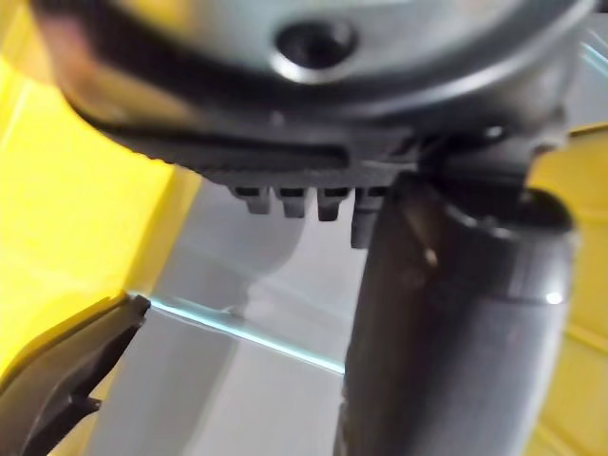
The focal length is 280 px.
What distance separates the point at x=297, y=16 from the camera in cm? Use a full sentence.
Relative to the camera, the point at x=297, y=16 sits at a depth of 4.2 cm.
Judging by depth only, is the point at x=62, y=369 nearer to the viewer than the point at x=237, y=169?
no
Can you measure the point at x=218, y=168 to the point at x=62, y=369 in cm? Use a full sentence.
In the real scene, the point at x=218, y=168 and the point at x=62, y=369 are separated by 8.9 cm, point to point.
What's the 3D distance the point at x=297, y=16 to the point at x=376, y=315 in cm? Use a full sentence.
The Euclidean distance from the point at x=297, y=16 to the point at x=376, y=315 measures 5.5 cm.
